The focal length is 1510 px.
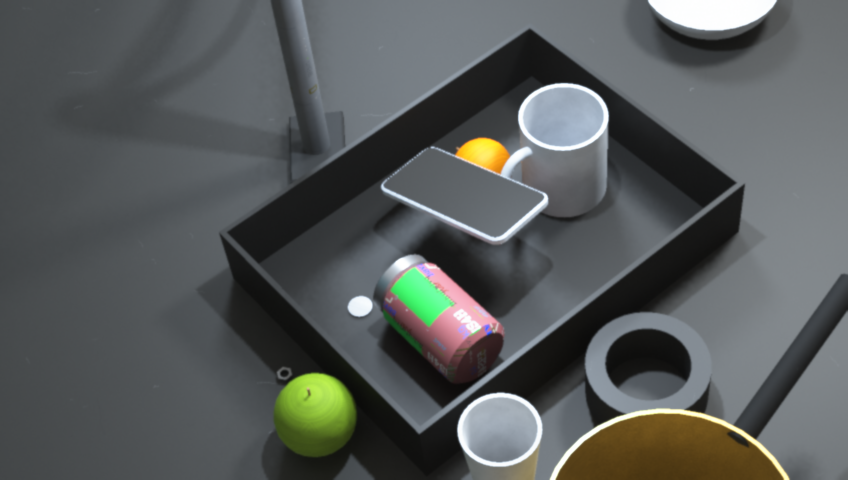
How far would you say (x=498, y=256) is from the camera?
4.862 feet

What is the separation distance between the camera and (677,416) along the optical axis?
48.55 inches

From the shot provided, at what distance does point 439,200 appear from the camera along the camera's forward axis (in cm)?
143.5

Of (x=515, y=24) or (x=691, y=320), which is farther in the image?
(x=515, y=24)

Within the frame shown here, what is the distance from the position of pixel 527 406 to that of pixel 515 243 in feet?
0.88

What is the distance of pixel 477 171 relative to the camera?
1458mm

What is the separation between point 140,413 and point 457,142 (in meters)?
0.43

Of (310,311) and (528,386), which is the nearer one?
(528,386)

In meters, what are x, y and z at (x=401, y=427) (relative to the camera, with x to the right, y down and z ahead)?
(-0.020, 0.164, 1.317)

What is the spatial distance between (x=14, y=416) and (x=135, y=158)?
324 mm

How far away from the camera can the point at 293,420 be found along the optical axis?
1.32 metres

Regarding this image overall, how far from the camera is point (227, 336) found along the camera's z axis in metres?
1.45

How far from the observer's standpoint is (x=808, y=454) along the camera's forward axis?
4.346 feet

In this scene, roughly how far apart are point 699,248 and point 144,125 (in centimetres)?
61.2

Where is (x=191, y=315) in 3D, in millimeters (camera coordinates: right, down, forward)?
(-227, 74, 1473)

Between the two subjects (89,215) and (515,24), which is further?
(515,24)

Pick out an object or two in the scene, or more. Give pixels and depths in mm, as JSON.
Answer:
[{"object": "mug", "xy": [563, 167], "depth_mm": 1444}, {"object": "coin", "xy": [360, 307], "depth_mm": 1456}]

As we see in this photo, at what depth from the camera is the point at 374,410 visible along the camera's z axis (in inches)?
53.39
